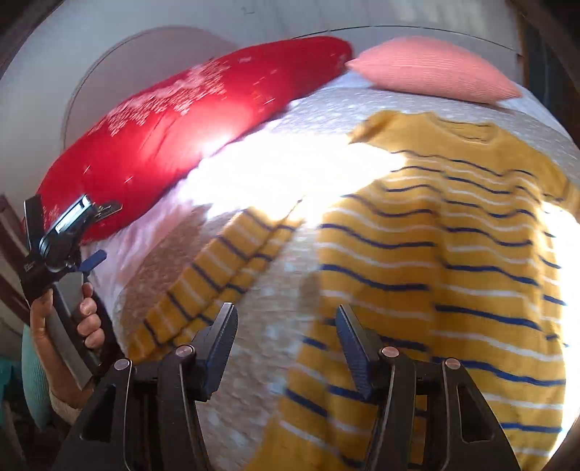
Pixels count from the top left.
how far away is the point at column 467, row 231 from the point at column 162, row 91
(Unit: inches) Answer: I'd say 21.1 in.
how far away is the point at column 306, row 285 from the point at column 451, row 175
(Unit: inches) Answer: I'd say 8.7 in.
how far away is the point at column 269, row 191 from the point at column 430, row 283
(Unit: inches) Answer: I'd say 9.1 in.
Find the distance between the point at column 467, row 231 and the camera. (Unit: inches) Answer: I'd say 6.5 in.
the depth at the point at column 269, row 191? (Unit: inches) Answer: 11.8 in, roughly.
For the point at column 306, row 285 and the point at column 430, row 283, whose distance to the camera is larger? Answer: The point at column 306, row 285 is farther.
